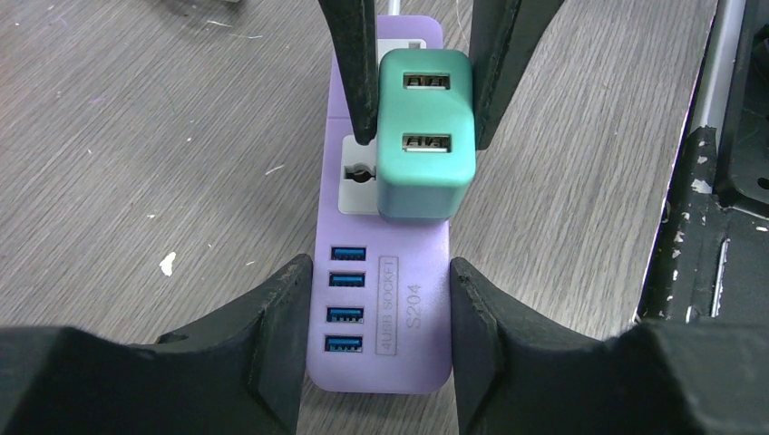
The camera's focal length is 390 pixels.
> open gripper how much for the teal boxy USB plug near 425,127? In cm, please. Return JSON.
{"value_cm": 2.5}
> Tell me how long the teal boxy USB plug near 425,127 is, end to end. In cm, please. Return JSON.
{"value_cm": 4.8}
> What distance is the teal boxy USB plug near 425,127 from the camera at? In cm, please. Return JSON.
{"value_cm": 10.1}
